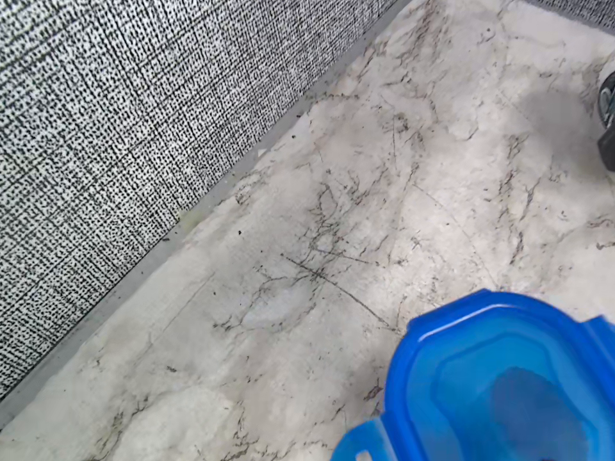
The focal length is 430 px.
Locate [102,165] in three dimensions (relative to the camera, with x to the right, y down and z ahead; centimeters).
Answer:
(-13.8, -4.1, 28.9)

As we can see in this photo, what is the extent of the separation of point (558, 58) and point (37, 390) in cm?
51.9

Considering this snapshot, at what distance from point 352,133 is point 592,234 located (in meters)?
0.20

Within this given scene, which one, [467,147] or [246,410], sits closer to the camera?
[246,410]

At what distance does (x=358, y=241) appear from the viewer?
332mm

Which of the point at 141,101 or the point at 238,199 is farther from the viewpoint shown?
the point at 238,199

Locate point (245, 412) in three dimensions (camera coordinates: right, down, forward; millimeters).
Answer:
(-40, 111, 277)

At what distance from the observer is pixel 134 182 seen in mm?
315

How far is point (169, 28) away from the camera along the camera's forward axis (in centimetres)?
28.0

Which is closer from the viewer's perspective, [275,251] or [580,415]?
[580,415]

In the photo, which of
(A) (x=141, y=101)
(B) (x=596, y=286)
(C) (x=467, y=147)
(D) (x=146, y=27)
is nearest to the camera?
(D) (x=146, y=27)

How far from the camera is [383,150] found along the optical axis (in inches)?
14.77

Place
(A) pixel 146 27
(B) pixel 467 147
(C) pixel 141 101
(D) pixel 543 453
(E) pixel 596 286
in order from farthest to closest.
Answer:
(B) pixel 467 147, (E) pixel 596 286, (C) pixel 141 101, (A) pixel 146 27, (D) pixel 543 453

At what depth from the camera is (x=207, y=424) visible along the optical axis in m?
0.27

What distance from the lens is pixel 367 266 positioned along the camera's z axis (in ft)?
1.06

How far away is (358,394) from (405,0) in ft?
1.30

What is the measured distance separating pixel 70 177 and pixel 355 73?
272 millimetres

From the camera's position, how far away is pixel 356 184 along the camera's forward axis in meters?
0.36

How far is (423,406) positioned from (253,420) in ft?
0.52

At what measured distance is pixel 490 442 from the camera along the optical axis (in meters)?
0.14

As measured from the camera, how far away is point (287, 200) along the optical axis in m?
0.35

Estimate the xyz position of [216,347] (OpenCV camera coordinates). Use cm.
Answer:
(-6.3, 7.7, 29.7)

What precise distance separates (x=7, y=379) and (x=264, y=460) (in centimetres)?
19.3
